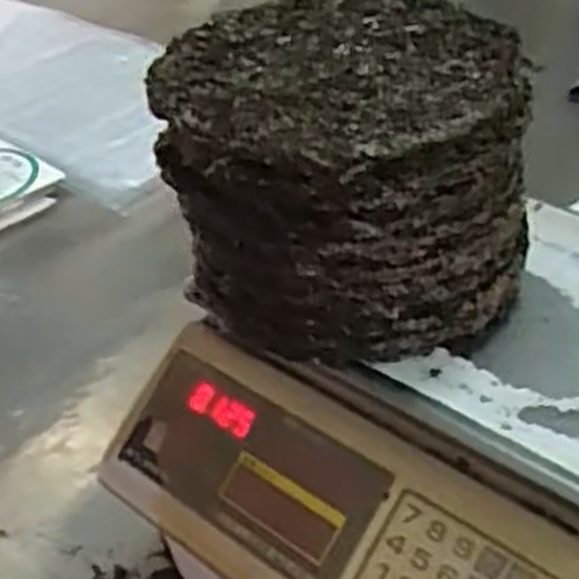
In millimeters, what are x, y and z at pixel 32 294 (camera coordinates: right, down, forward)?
(-298, 7, 1158)

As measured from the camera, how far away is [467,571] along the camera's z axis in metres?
0.505

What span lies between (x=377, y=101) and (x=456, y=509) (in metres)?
0.224

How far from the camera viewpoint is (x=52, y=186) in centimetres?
129.8

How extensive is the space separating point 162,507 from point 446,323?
8.22 inches

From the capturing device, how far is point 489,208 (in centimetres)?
54.0

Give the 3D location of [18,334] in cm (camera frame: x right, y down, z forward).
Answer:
(-29.6, 5.0, 109.0)

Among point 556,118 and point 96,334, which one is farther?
point 556,118

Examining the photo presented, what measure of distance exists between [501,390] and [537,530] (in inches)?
3.13

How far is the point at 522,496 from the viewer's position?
512 mm

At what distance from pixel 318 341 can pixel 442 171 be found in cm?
12.0

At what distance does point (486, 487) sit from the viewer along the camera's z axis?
20.53 inches

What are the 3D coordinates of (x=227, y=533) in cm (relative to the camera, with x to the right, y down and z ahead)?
(-3.6, 14.5, 58.4)

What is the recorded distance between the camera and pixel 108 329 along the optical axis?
1.071m

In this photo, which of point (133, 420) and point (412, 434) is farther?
point (133, 420)

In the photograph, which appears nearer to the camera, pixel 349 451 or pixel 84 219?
pixel 349 451

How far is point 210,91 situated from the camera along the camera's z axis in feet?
1.800

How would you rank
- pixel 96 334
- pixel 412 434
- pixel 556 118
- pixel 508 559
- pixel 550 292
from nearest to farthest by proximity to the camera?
pixel 508 559, pixel 412 434, pixel 550 292, pixel 96 334, pixel 556 118

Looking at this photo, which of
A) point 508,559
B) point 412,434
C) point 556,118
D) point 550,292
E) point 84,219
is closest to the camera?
point 508,559

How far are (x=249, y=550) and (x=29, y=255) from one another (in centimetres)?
73.6

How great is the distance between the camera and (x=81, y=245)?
1218 mm

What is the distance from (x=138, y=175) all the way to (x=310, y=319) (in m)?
0.831

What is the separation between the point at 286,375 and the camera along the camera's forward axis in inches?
23.70
